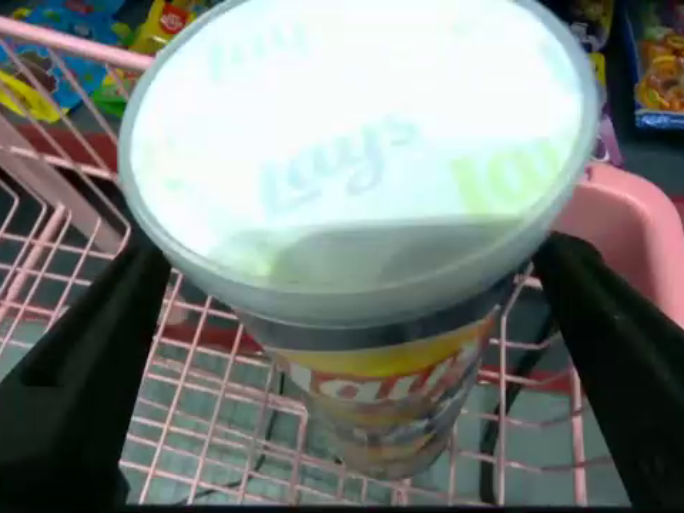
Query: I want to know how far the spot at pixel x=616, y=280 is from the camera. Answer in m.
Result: 0.106
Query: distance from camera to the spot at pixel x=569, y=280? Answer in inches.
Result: 4.5
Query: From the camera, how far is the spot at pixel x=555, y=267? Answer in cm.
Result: 12.0
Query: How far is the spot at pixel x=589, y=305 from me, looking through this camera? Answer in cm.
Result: 10.6
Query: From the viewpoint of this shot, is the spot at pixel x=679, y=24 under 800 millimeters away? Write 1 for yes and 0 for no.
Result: 1
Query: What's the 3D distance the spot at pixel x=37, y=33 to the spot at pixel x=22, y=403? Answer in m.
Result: 0.177
